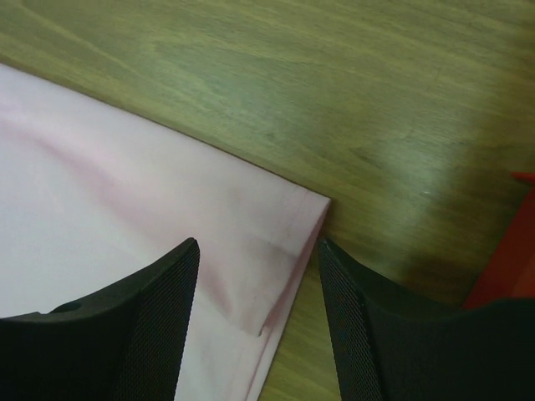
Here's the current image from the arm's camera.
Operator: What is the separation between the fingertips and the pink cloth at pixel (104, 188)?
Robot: 12.3cm
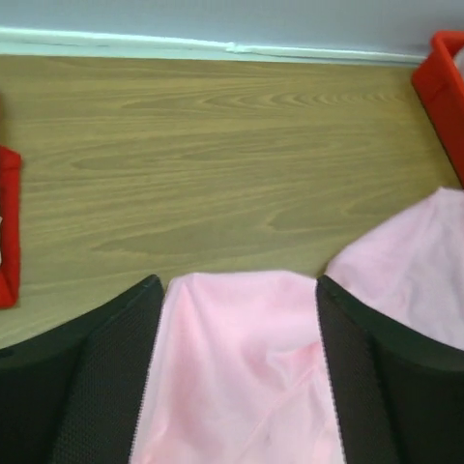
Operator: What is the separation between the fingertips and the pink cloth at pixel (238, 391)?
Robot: 25.0cm
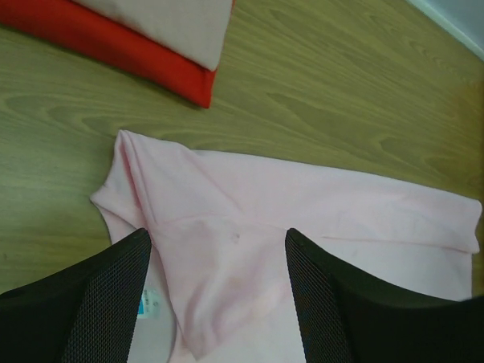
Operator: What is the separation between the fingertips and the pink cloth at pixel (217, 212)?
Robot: 13.9cm
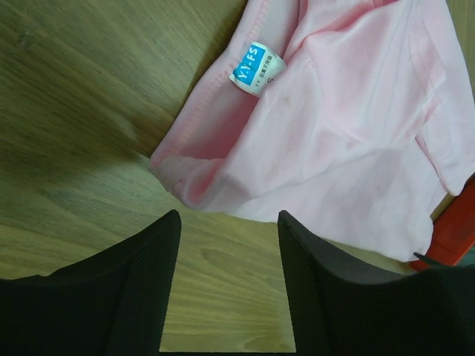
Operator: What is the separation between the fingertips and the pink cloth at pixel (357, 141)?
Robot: 14.3cm
